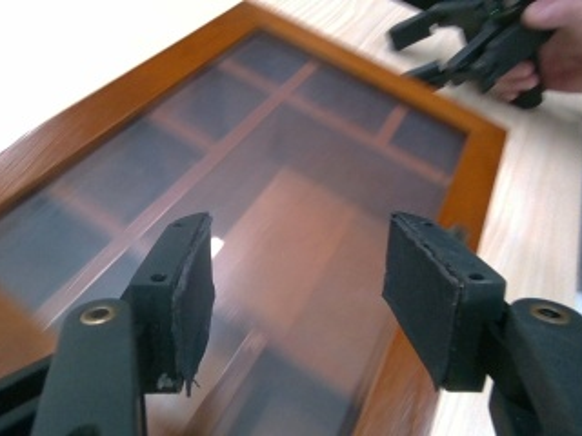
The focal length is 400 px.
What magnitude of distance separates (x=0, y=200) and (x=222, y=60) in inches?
6.17

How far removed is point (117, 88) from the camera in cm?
20.9

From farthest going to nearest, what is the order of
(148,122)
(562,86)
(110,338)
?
(562,86) → (148,122) → (110,338)

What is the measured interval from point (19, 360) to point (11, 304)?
0.02 m

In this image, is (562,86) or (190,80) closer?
(190,80)

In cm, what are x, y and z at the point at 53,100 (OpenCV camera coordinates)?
(-16.3, -8.0, 25.8)

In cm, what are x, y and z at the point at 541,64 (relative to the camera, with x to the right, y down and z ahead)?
(22.9, -14.1, 37.7)

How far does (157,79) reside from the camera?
0.733 feet

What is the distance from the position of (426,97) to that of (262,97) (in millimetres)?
122

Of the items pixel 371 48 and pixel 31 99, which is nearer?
pixel 31 99

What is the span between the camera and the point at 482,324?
0.250ft

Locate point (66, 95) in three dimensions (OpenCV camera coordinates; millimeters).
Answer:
(-157, -86, 264)

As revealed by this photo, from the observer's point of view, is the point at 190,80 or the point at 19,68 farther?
the point at 19,68

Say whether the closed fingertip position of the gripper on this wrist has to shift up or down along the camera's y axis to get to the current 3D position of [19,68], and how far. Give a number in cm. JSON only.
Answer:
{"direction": "up", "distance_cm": 11.5}

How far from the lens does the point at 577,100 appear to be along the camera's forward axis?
0.45 metres

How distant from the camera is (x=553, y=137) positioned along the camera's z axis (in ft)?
1.28

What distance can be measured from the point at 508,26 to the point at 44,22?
1.212 ft

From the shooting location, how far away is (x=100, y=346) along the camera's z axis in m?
0.06

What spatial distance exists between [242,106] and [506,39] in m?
0.22

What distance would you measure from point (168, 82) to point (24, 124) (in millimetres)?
102

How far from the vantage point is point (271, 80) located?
25.8 cm

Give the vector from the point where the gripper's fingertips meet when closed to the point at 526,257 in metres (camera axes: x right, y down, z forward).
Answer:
(0.161, 0.020, 0.170)

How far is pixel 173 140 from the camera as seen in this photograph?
0.21m

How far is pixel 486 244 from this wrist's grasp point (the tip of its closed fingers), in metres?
0.22

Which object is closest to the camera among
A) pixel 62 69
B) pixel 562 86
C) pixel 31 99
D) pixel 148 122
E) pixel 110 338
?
pixel 110 338

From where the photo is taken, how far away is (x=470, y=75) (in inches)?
12.36

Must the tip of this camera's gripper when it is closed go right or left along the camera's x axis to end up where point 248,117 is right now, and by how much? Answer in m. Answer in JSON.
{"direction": "left", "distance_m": 0.027}
